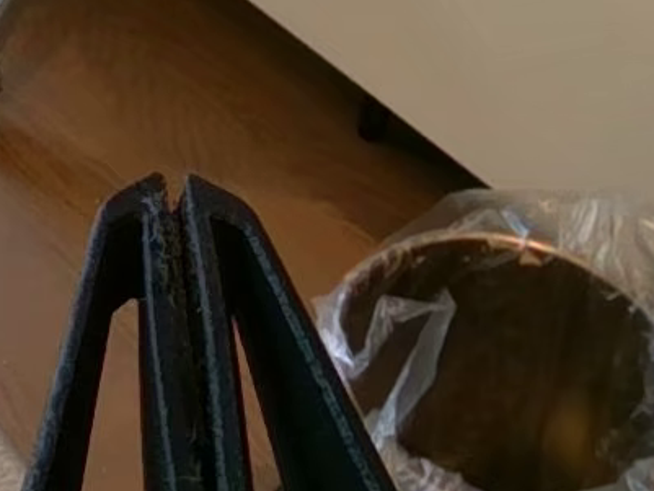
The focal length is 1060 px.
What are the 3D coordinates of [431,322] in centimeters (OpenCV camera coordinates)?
(5.2, 4.2, 59.3)

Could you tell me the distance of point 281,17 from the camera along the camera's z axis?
3.655 feet

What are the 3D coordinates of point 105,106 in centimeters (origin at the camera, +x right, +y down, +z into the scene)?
(-24.8, -15.4, 116.8)

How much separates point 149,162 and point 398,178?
26.5 cm

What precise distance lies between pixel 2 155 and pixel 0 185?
45 mm

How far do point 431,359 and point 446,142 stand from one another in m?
0.468

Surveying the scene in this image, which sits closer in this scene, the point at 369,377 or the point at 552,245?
the point at 369,377

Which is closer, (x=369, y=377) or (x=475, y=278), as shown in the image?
(x=369, y=377)

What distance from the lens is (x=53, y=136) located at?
3.685 ft

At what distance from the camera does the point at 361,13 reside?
1027 mm

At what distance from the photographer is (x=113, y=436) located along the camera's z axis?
0.846 metres

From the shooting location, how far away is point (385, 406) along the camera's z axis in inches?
22.49

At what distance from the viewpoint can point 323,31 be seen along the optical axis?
3.538 feet

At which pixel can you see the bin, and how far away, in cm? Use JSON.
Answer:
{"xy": [532, 384], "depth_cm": 73.7}

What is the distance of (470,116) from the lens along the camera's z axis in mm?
983

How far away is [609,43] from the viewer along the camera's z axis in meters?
0.843

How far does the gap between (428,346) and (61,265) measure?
1.686ft
